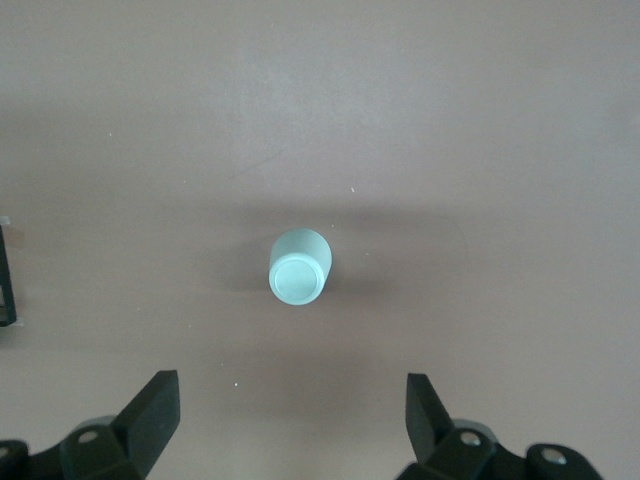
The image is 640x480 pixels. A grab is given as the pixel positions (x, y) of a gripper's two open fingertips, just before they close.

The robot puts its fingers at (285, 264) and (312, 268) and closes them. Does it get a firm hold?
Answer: No

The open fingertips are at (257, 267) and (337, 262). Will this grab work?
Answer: Yes

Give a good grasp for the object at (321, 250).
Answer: [[263, 259], [334, 273]]

